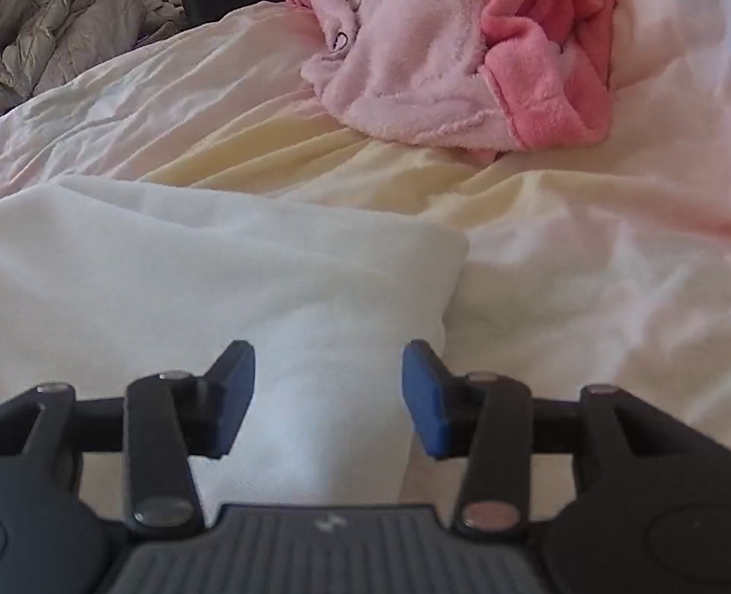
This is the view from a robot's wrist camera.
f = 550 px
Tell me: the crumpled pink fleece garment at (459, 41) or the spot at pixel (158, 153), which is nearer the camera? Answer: crumpled pink fleece garment at (459, 41)
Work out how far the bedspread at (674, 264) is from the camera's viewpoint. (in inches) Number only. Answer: 10.3
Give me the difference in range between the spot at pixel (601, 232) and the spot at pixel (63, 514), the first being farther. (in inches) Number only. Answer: 9.4
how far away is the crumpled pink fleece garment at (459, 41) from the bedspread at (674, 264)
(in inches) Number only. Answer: 8.7
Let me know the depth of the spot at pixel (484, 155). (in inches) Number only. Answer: 14.5
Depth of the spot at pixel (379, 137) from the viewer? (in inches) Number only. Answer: 16.0
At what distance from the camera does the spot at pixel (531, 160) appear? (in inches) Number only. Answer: 13.7
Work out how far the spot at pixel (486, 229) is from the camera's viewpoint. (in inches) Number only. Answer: 12.6
